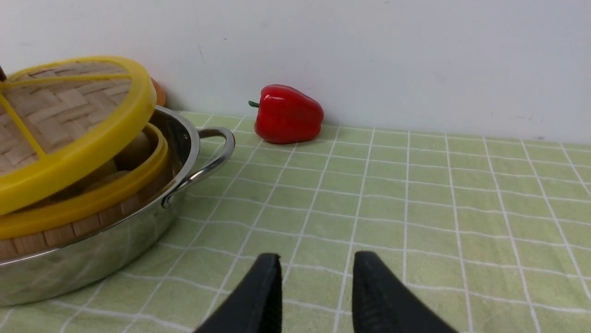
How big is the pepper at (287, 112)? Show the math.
Real span ≈ 8.7 cm
Edges: (256, 118), (321, 107)
Apparent span = √((321 − 256)² + (118 − 107)²) = 66 px
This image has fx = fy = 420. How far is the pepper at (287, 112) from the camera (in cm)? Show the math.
Distance from the camera = focal length × real span ÷ apparent span = 420 × 8.7 ÷ 66 = 55.4 cm
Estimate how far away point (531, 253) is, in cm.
37.8
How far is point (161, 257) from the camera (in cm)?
37.7
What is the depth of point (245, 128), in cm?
59.7
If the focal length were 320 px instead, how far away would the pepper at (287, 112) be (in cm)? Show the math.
Distance from the camera = focal length × real span ÷ apparent span = 320 × 8.7 ÷ 66 = 42.2 cm
